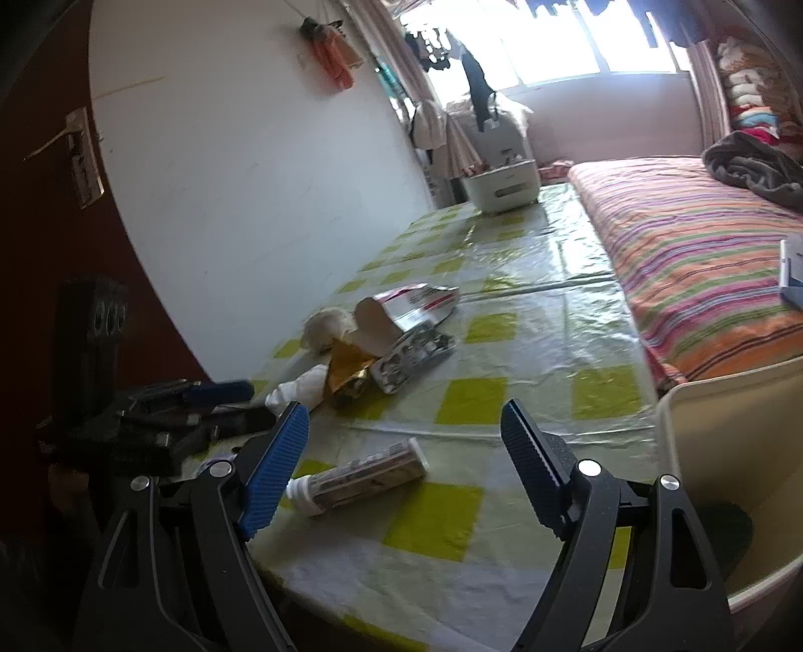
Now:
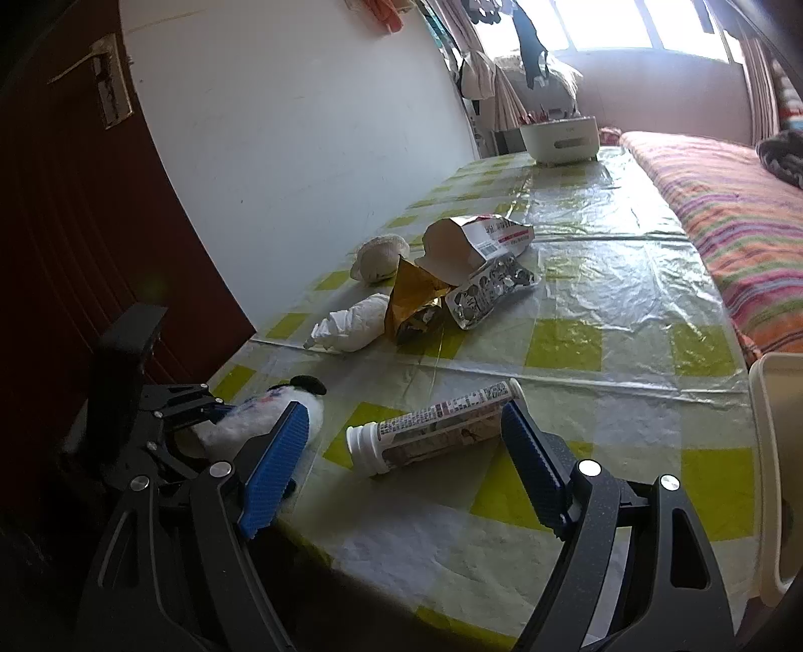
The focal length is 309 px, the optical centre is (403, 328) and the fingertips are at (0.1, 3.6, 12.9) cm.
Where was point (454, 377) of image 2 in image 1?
[377, 436]
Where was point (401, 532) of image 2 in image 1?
[332, 559]
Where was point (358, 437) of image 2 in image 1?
[295, 487]
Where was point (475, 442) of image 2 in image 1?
[384, 488]
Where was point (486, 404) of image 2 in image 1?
[387, 460]
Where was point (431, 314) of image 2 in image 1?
[361, 382]
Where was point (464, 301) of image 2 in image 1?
[388, 369]
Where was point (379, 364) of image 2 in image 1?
[320, 426]
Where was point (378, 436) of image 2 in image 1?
[309, 485]
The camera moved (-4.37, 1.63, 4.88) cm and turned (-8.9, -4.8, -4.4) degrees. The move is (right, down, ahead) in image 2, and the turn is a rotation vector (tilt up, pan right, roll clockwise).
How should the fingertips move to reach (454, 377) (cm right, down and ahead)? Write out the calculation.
Same point in image 1: (377, 436)
Lens distortion: small
Without the rotation = (377, 436) rotated by (8.9, 4.8, 4.4) degrees = (397, 383)
Parallax in x = 397 - 454 = -57 px
Pixels from centre = 397 - 403 = -6 px
Depth = (focal length * move right - pixels from centre * move ahead) / parallax = (309 * (-4.37) - (-6) * 4.88) / (-57) = (-1350.33 - (-29.28)) / (-57) = -1321.05 / (-57) = 23.2 cm
Right of the camera = (x - centre x) * depth / focal length = (454 - 403) * 23.2 / 309 = 3.8 cm
Down from the camera = (y - centre y) * depth / focal length = (377 - 328) * 23.2 / 309 = 3.7 cm
Offset = (right, down, depth) - fingertips = (3.8, 3.7, 23.2) - (0.1, 3.6, 12.9) = (3.7, 0.1, 10.3) cm
Between the fingers? no
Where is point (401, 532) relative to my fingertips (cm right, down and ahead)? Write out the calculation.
Same point in image 1: (332, 559)
Lens distortion: too large to triangulate
Estimated depth ~ 14.0 cm
Right of the camera ~ -0.1 cm
Down from the camera ~ 11.0 cm
Offset = (right, down, depth) - fingertips = (-0.1, 11.0, 14.0) - (0.1, 3.6, 12.9) = (-0.2, 7.4, 1.1) cm
Between the fingers? no
